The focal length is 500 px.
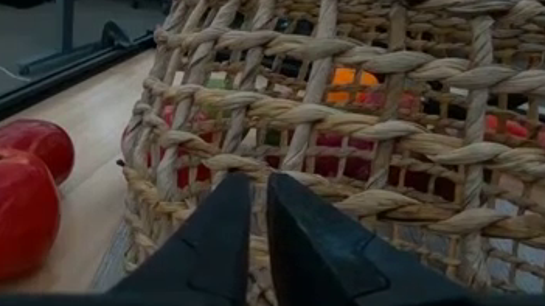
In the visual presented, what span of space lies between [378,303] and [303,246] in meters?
0.02

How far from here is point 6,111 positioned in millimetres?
465

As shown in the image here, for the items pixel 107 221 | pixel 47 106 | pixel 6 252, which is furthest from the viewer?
pixel 47 106

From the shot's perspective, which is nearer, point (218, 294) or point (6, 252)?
point (218, 294)

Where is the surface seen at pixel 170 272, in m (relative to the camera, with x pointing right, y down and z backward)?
(-0.013, 0.015, -0.064)

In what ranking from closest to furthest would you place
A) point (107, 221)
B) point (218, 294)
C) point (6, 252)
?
point (218, 294) → point (6, 252) → point (107, 221)

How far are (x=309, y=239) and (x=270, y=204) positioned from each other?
0.02 metres

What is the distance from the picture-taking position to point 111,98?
0.56 metres

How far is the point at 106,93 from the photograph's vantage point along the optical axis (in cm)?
56.9

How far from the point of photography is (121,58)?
674 mm

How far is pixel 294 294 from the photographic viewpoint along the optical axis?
0.288ft

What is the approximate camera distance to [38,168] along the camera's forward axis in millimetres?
299

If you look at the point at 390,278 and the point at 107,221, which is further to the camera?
the point at 107,221

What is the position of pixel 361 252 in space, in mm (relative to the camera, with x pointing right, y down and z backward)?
(12, 14, -73)

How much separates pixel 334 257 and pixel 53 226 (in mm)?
274

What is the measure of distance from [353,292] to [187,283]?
20 millimetres

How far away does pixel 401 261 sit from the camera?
71 millimetres

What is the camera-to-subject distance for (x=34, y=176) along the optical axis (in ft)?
0.96

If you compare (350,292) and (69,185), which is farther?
(69,185)

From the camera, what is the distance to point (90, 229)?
1.166 feet

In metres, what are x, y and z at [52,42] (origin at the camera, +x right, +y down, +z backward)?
(-1.387, -0.690, -2.991)

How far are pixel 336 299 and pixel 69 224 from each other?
0.33 m

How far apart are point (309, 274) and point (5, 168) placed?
262mm
